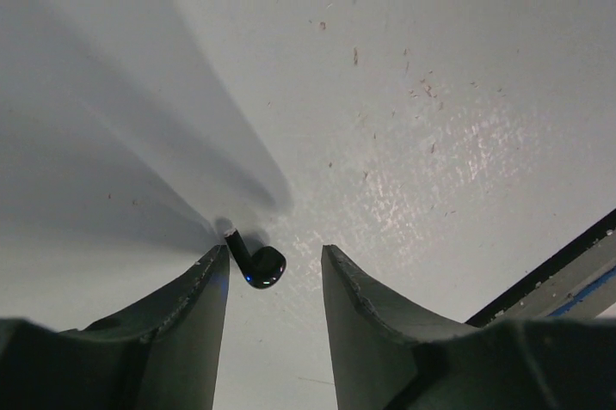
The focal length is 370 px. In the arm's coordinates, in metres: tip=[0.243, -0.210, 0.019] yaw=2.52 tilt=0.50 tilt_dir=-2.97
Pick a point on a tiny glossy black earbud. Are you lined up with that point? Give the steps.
Tiny glossy black earbud: at (261, 266)
Going straight down, the gripper lands at: (267, 242)
Offset right in the image ≈ -0.005 m
Offset up in the image ≈ -0.008 m
Image right, in the arm's axes = (cos(yaw), sin(yaw)) = (cos(2.52), sin(2.52)) = (-0.813, 0.582)
Image up, in the arm's axes = (-sin(yaw), cos(yaw)) = (-0.582, -0.813)
Move = offset right × image right + offset up × image up = -0.005 × (-0.813, 0.582) + (-0.008) × (-0.582, -0.813) = (0.009, 0.004) m
Target = tip + move = (0.243, -0.210) + (0.009, 0.004) = (0.252, -0.206) m
Distance to move = √(0.009² + 0.004²) = 0.010 m
Lined up (within 0.02 m)? 0.010 < 0.02, so yes
